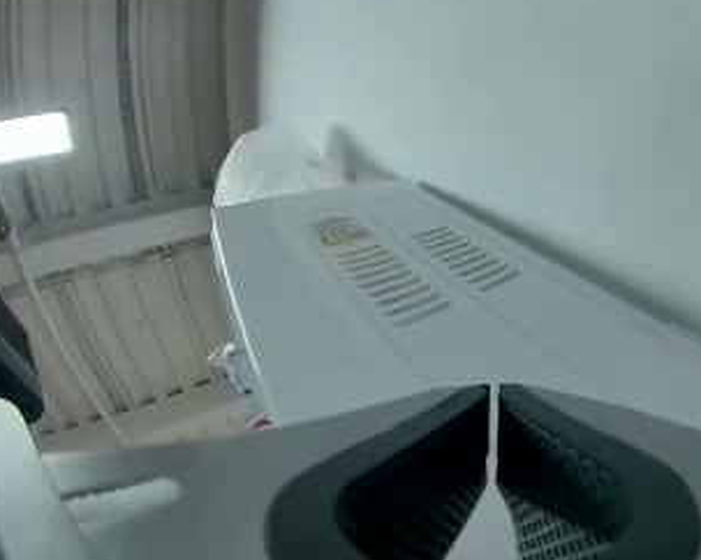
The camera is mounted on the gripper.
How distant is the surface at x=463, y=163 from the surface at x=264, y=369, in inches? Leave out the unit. 13.0
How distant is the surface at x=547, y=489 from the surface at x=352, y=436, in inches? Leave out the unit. 2.1
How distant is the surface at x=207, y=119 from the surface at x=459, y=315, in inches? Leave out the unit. 96.6
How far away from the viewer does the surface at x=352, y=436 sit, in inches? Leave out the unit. 3.4
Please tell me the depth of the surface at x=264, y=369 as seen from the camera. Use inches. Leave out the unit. 9.1
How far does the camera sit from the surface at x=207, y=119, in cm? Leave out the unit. 222.9
